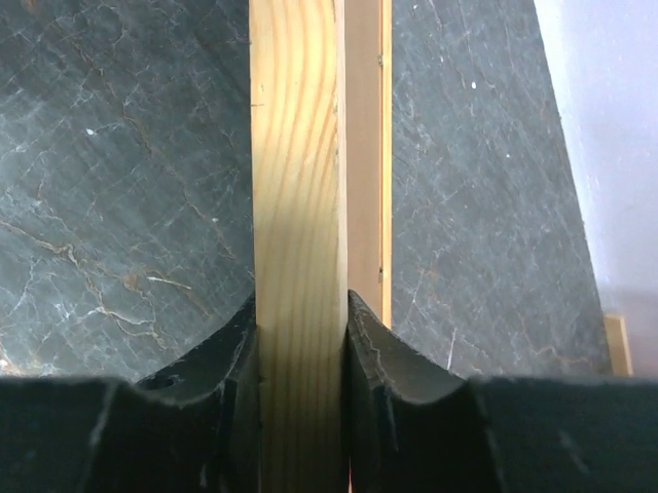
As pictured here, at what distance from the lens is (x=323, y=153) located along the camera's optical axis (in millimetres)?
107

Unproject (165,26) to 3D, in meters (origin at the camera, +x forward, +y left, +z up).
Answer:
(0.318, 0.120, 0.161)

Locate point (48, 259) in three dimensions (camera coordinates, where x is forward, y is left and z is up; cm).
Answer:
(28.6, 18.6, -0.9)

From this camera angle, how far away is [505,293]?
55.7 cm

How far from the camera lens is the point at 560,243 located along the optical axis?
0.620m

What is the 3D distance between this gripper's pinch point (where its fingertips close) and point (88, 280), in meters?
0.219

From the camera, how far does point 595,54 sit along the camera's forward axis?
0.561 metres

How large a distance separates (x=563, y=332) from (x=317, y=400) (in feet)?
2.073

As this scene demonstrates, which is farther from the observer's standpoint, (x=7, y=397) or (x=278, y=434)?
(x=278, y=434)

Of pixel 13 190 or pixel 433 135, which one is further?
pixel 433 135

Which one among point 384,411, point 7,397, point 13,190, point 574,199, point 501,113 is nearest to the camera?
point 7,397

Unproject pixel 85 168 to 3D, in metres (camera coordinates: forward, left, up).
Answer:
(0.294, 0.165, 0.053)

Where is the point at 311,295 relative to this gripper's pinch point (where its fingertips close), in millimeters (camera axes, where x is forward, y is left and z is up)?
(-41, -3, 5)

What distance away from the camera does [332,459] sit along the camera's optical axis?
108 millimetres

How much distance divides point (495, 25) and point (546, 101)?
129mm

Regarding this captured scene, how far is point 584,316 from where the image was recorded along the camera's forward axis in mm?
666

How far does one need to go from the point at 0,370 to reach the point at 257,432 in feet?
0.866

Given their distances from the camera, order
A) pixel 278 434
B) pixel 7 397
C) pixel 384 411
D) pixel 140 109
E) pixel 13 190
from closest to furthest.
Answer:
pixel 7 397 < pixel 384 411 < pixel 278 434 < pixel 13 190 < pixel 140 109

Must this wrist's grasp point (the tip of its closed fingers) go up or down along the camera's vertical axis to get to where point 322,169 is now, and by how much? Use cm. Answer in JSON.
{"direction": "up", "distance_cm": 3.6}

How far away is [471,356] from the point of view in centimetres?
52.9

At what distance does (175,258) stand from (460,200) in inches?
12.53

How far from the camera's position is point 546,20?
0.569 m

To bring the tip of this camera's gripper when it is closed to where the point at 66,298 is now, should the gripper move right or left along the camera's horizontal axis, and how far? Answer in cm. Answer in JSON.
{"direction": "left", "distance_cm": 17.1}

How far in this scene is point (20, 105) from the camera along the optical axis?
0.272 m

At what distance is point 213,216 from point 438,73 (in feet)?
0.948

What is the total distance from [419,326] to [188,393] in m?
0.436

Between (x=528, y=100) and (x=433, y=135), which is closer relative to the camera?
(x=433, y=135)
